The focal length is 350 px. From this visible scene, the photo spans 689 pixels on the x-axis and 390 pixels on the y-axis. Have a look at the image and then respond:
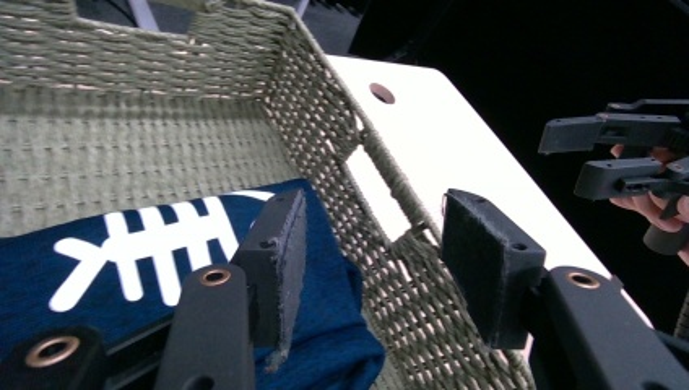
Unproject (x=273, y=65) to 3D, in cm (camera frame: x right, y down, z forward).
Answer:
(-7.4, -13.5, 36.8)

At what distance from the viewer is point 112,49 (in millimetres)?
286

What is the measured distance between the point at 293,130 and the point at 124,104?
154 millimetres

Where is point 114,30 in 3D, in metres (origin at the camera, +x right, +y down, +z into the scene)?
(-0.182, -0.130, 0.276)

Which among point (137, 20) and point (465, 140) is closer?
point (465, 140)

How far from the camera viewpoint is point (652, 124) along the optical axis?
245mm

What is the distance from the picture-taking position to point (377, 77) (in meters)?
0.60

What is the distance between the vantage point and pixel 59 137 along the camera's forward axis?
0.27 metres

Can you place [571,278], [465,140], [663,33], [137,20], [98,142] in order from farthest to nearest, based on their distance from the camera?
1. [137,20]
2. [663,33]
3. [465,140]
4. [98,142]
5. [571,278]

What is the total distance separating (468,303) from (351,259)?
8.96 inches

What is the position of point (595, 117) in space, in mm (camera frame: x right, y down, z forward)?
(181, -56, 253)

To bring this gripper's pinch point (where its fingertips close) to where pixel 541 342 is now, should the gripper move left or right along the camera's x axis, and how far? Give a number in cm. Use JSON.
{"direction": "right", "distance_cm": 2.8}

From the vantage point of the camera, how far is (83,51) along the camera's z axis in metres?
0.28

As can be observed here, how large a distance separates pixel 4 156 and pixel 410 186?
0.930 feet

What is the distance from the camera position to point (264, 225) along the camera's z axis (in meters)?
0.09

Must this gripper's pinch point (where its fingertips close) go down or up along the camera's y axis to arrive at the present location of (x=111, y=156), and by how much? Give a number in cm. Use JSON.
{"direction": "up", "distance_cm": 3.8}

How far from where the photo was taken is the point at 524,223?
54.7 cm

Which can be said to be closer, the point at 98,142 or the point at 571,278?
the point at 571,278

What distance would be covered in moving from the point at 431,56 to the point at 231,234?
171.2 centimetres

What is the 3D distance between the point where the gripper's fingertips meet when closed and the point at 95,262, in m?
0.16

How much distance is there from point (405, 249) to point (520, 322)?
0.605ft

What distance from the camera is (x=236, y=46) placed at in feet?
1.09

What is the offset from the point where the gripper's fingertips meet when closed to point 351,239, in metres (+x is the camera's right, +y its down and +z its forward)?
(-0.003, 0.031, 0.196)

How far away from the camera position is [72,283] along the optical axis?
176 mm

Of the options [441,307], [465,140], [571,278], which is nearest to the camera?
[571,278]

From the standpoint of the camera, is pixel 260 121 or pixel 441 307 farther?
pixel 260 121

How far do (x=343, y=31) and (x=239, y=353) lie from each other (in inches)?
94.30
